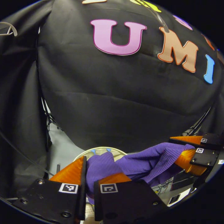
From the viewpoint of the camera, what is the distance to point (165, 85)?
0.51 m

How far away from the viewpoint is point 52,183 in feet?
0.17

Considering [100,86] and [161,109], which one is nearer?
[100,86]

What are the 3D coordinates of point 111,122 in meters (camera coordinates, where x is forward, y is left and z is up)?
(0.656, 0.000, -0.078)

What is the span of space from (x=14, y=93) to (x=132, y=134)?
81.4 cm

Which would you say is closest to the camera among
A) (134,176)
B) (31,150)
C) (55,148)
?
(134,176)

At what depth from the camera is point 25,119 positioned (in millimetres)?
408

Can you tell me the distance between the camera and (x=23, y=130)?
0.39 meters

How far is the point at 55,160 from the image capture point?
26.82 inches

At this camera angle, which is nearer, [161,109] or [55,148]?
[161,109]

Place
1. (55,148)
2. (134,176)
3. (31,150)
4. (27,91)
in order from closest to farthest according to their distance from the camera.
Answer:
(134,176) → (27,91) → (31,150) → (55,148)

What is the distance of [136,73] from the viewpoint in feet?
1.59

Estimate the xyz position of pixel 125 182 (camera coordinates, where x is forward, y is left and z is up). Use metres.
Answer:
(0.071, -0.017, -0.075)

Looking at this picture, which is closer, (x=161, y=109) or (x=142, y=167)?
(x=142, y=167)

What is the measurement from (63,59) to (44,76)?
17.3 centimetres

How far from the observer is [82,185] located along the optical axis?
0.07 m

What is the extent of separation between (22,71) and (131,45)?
596 mm

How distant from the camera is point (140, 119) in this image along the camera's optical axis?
64.4 cm

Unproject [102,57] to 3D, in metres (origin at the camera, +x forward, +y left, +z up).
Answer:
(0.438, 0.032, 0.316)

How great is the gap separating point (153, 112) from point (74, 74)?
1.782 ft

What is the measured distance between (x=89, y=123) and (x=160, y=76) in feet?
1.86

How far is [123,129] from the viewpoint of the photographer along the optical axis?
692mm

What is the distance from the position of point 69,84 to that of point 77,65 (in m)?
0.14
